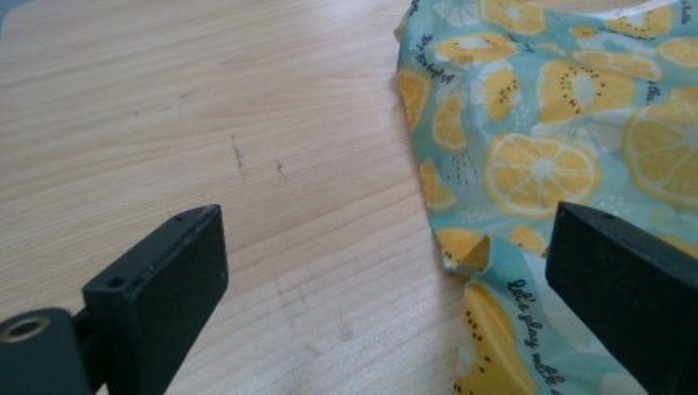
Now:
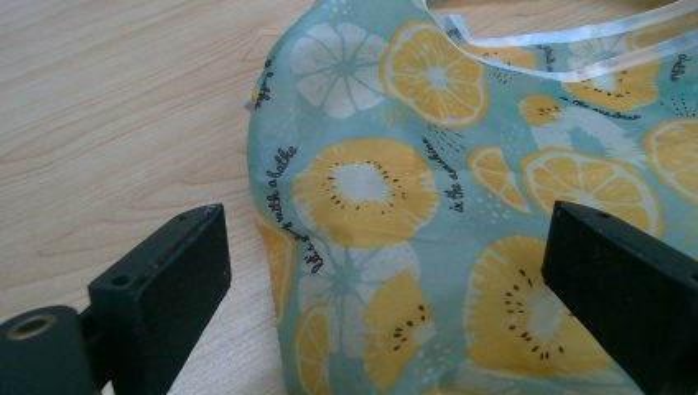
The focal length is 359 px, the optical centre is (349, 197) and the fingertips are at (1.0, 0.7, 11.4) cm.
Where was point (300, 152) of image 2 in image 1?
[434, 38]
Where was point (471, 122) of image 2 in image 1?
[536, 33]
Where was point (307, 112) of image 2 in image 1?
[438, 20]
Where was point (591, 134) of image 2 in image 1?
[619, 44]
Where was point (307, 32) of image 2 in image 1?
out of view
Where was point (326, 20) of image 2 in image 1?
out of view
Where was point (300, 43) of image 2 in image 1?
out of view
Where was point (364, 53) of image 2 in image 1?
out of view
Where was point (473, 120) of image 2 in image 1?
[537, 33]
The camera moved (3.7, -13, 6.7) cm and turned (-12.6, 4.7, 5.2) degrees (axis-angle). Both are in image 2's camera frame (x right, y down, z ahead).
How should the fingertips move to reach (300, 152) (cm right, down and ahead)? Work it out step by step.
In image 1: (434, 38)
Lens distortion: small
Corrected for the turn = (434, 38) rotated by (12.6, -4.7, -5.2) degrees = (393, -72)
Shift in y = -72 - 152 = -224 px
Pixels from centre = -72 - 197 = -269 px
Depth = (focal length * move down - pixels from centre * move ahead) / shift = (359 * (-13) - (-269) * 6.7) / (-224) = (-4667 - (-1802.3)) / (-224) = -2864.7 / (-224) = 12.8 cm
Right of the camera = (x - centre x) * depth / focal length = (300 - 349) * 12.8 / 359 = -1.7 cm
Down from the camera = (y - centre y) * depth / focal length = (152 - 197) * 12.8 / 359 = -1.6 cm
Offset = (right, down, depth) - fingertips = (-1.7, -1.6, 12.8) - (1.0, 0.7, 11.4) = (-2.7, -2.3, 1.4) cm
Between the fingers? no
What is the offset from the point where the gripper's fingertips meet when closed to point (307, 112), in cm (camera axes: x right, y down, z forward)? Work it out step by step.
In image 1: (438, 20)
Lens distortion: small
Corrected for the turn = (438, 20) rotated by (12.6, -4.7, -5.2) degrees = (396, -95)
Shift in y = -95 - 112 = -207 px
Pixels from centre = -95 - 197 = -292 px
Depth = (focal length * move down - pixels from centre * move ahead) / shift = (359 * (-13) - (-292) * 6.7) / (-207) = (-4667 - (-1956.4)) / (-207) = -2710.6 / (-207) = 13.1 cm
Right of the camera = (x - centre x) * depth / focal length = (307 - 349) * 13.1 / 359 = -1.5 cm
Down from the camera = (y - centre y) * depth / focal length = (112 - 197) * 13.1 / 359 = -3.1 cm
Offset = (right, down, depth) - fingertips = (-1.5, -3.1, 13.1) - (1.0, 0.7, 11.4) = (-2.5, -3.8, 1.7) cm
Between the fingers? no
